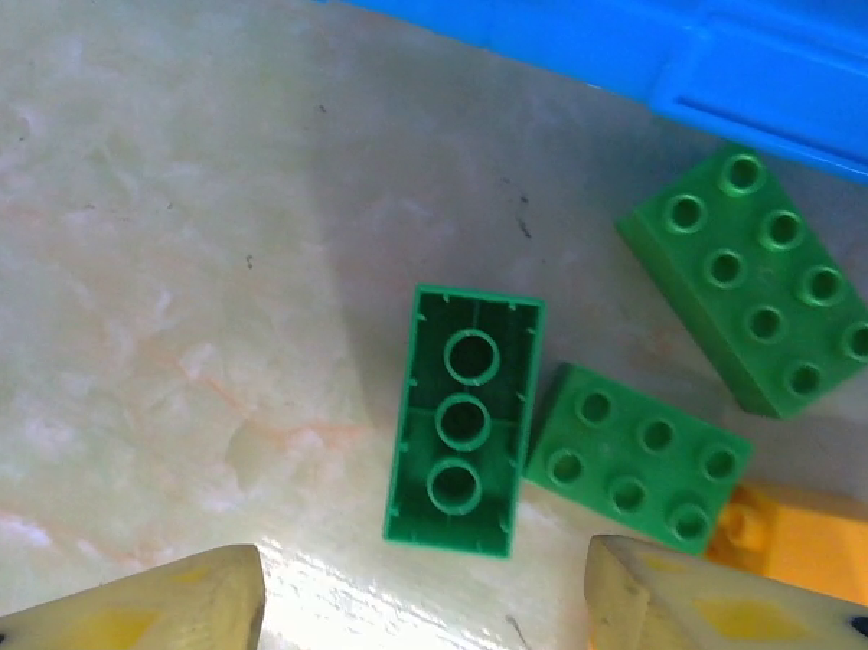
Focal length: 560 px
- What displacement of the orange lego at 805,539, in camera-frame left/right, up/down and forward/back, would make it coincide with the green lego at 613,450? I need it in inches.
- 1.5 inches left, 0.7 inches up and 0.5 inches forward
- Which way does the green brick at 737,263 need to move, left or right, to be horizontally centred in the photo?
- left
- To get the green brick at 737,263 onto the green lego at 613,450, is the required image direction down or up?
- down
